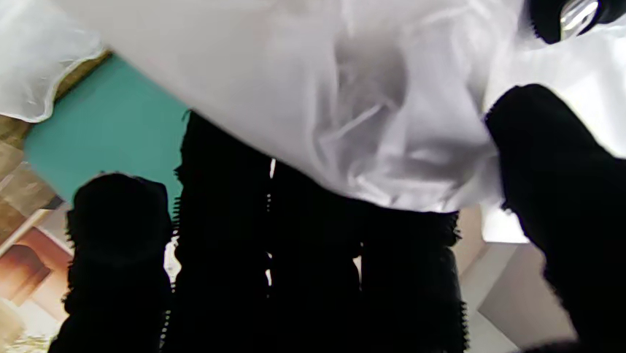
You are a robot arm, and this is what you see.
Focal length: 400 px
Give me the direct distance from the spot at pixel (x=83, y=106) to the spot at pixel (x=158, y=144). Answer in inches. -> It comes to 2.8 in.
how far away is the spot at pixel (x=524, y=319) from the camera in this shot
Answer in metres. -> Its depth is about 0.835 m.
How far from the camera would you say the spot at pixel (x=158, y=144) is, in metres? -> That's 0.354 m.
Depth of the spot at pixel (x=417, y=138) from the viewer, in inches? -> 3.4 in, roughly.
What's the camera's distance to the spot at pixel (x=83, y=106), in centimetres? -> Approximately 34.1 cm.
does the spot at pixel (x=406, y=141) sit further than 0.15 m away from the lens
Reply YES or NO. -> NO
